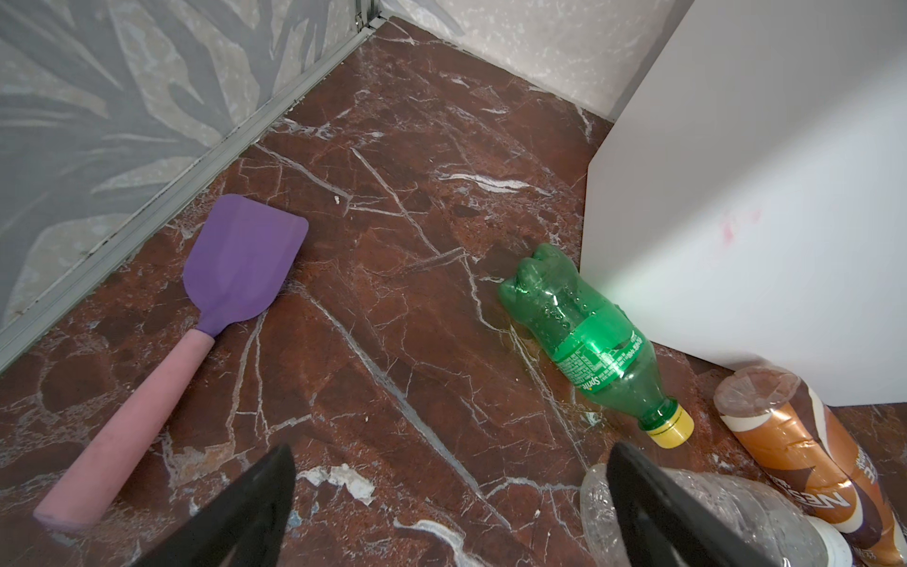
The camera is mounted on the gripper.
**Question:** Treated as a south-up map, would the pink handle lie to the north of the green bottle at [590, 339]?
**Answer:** yes

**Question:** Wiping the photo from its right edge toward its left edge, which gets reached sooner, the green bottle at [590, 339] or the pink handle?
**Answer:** the green bottle

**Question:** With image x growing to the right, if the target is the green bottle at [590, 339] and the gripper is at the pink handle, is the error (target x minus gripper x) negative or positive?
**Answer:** positive

